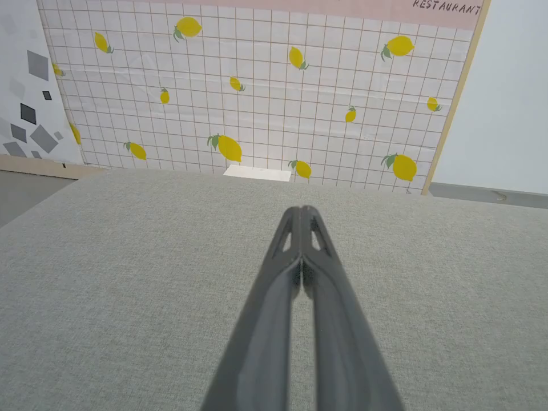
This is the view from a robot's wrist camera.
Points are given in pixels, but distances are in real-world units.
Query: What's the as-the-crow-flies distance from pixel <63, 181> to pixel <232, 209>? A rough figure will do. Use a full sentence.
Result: The segment joining pixel <63, 181> and pixel <232, 209> has a length of 109 cm.
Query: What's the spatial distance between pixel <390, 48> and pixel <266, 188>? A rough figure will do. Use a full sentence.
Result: A string stretched from pixel <390, 48> to pixel <266, 188> would measure 61 cm.
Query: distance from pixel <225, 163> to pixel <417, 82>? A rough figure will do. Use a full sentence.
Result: A straight line from pixel <225, 163> to pixel <417, 82> would be 67 cm long.
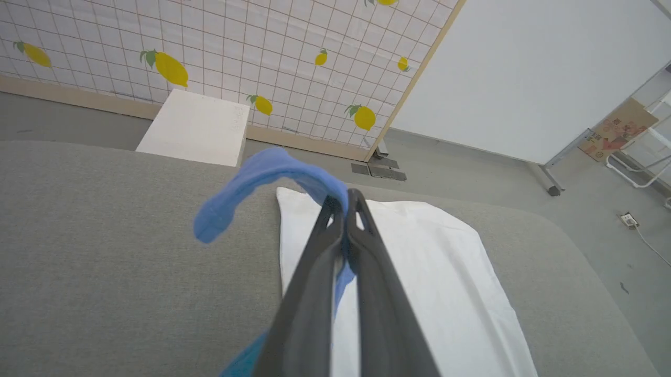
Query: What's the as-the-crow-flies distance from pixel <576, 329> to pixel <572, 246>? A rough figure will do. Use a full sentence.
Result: The segment joining pixel <576, 329> and pixel <572, 246> has a length of 25 cm.
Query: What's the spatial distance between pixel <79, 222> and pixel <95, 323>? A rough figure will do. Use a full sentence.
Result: A string stretched from pixel <79, 222> to pixel <95, 323> would measure 11 cm.
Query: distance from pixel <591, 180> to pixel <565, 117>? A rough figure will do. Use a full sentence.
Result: A straight line from pixel <591, 180> to pixel <565, 117> would be 94 cm long.
